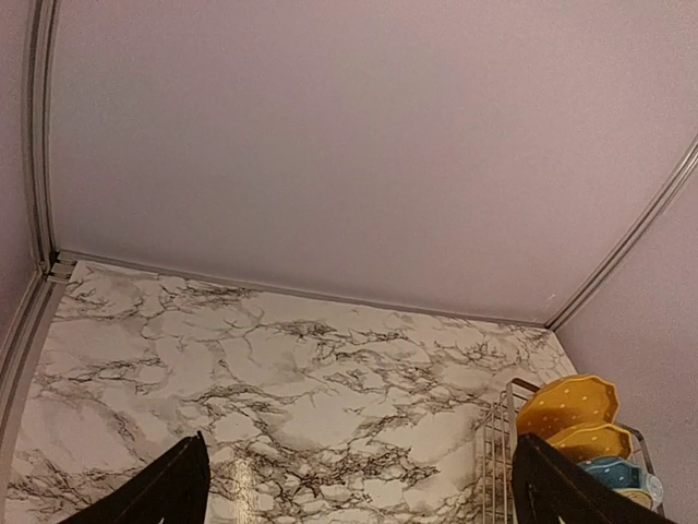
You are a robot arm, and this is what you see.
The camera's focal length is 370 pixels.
How far back from the lens is the point at (113, 70)?

Approx. 0.336 meters

how far away is the point at (182, 254) from the camera in this shot

Approx. 0.542 meters

Compared with the point at (640, 131), is the point at (173, 32) closer to the camera?

Yes

If I'm looking through this camera, how far away is the point at (351, 492)?

Approx. 0.400 meters

How far away from the viewer does the point at (194, 254) sit?

Approx. 0.550 meters

From the viewpoint of this shot, is the point at (616, 75) under 0.29 meters away?

No

Tell me the distance between the point at (616, 75) and the point at (182, 254).

Approx. 0.793 meters

